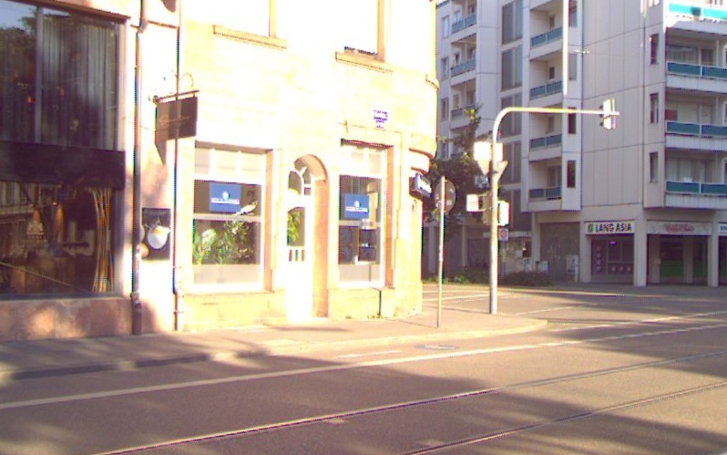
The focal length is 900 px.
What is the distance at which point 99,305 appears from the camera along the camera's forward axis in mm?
13880

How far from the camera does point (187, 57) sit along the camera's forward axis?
1514cm

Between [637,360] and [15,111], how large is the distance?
9561 millimetres

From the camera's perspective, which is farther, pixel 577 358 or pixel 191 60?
pixel 191 60

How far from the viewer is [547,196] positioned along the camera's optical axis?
49.3 m

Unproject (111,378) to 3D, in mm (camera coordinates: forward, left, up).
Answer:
(9755, 2796, -1600)

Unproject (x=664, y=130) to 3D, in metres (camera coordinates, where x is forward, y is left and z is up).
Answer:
(43.86, -14.31, 4.42)

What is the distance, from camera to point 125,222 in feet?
46.7

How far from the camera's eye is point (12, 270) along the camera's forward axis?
55.1 ft

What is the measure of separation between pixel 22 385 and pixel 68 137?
5559 millimetres

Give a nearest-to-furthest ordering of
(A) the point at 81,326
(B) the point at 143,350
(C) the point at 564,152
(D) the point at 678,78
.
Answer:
1. (B) the point at 143,350
2. (A) the point at 81,326
3. (D) the point at 678,78
4. (C) the point at 564,152

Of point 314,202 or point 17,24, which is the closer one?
point 17,24

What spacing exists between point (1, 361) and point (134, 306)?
3849 millimetres

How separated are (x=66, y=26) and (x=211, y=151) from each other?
3.38m

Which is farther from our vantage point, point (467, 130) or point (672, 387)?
point (467, 130)

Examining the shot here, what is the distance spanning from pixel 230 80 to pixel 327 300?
15.1 feet

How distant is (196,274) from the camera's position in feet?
51.8

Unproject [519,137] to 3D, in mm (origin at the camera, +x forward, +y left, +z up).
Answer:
(51763, -8797, 4941)

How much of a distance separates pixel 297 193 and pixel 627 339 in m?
6.74

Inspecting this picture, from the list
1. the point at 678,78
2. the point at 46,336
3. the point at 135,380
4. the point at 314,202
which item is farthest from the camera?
the point at 678,78

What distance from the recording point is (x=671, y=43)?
152 feet

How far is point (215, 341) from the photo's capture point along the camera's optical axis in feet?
42.2

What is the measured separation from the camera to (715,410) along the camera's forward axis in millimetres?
8419
